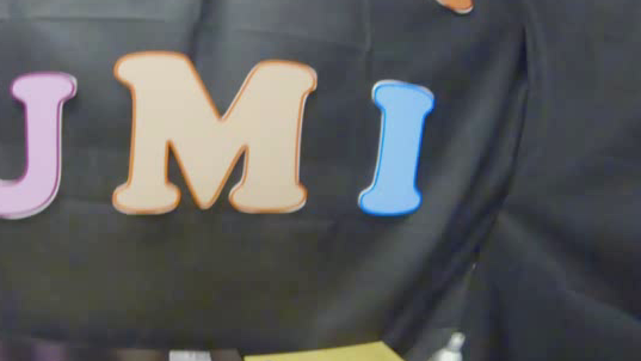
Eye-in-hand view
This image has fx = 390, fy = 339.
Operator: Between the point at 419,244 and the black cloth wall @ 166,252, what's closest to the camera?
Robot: the black cloth wall @ 166,252
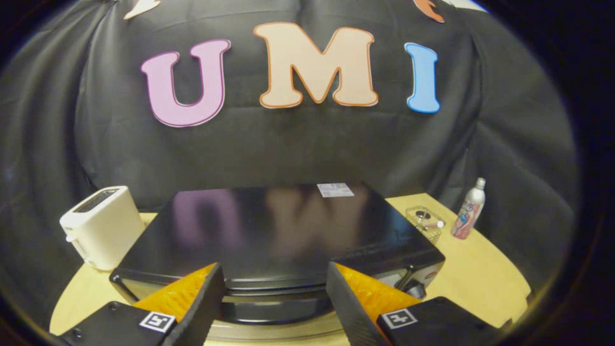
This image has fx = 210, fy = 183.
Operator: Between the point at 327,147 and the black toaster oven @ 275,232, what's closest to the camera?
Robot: the black toaster oven @ 275,232
